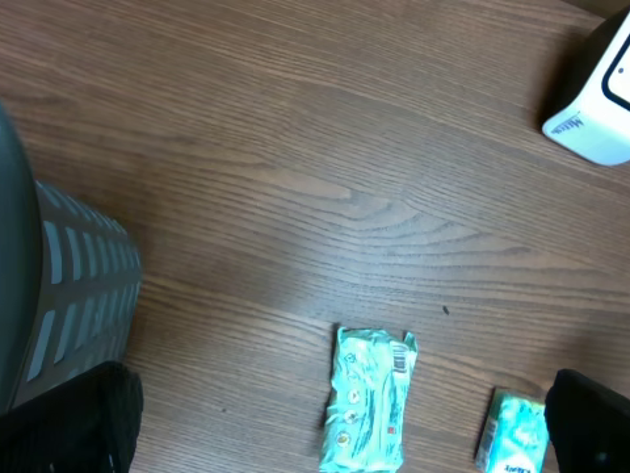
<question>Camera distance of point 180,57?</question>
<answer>That's 386 millimetres.</answer>
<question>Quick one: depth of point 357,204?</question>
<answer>Estimated at 396 millimetres.</answer>
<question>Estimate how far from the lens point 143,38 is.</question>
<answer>I'd estimate 383 millimetres.</answer>
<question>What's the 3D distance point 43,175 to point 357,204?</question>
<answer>They're about 271 millimetres apart.</answer>
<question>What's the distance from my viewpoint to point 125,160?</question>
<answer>Depth: 378 millimetres.</answer>
